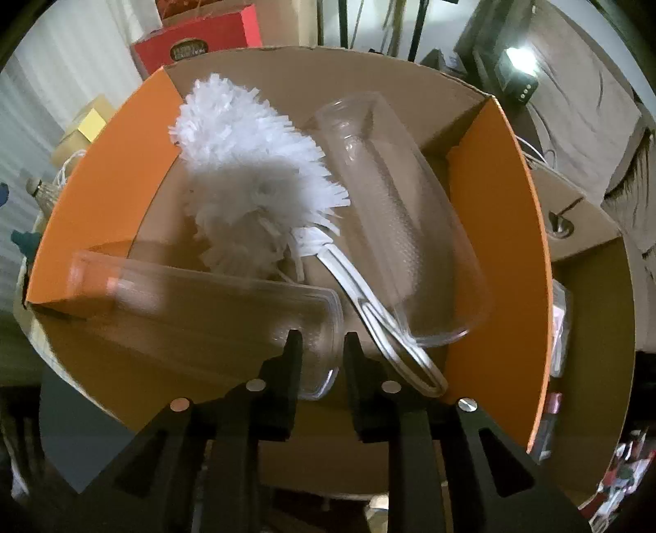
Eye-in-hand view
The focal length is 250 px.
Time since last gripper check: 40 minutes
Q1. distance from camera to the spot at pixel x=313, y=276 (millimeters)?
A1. around 178 mm

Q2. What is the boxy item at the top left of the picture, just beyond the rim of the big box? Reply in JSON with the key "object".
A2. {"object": "red box"}

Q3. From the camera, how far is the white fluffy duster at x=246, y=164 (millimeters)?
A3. around 137 mm

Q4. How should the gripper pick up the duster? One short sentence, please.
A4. Grip it by its white handle so the soft fibres don't get crushed.

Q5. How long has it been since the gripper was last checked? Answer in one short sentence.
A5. It has been 40 minutes since the last gripper check.

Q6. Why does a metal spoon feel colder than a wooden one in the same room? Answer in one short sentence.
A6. Metal conducts heat away from your hand faster than wood does.

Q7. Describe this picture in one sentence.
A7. A black gripper reaches over a cardboard box with orange inner sides that holds a fluffy white duster and two clear plastic trays.

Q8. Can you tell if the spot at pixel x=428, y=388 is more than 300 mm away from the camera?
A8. no

